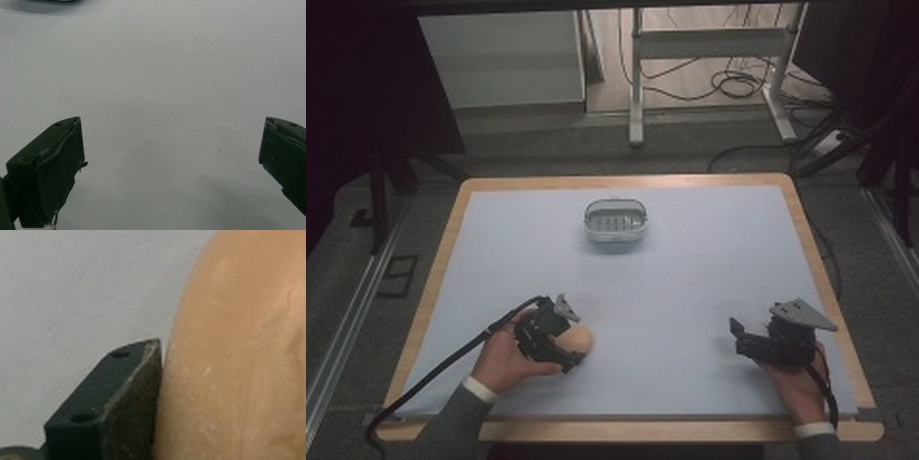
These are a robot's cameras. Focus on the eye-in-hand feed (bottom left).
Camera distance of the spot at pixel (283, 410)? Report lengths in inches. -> 2.9 in.
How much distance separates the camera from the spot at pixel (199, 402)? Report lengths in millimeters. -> 82 mm.
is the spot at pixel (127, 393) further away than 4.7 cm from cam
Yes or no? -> Yes.
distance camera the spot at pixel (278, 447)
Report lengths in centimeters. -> 7.2 cm.
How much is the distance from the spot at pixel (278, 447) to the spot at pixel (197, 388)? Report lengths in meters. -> 0.018 m.
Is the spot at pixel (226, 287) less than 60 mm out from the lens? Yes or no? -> No.
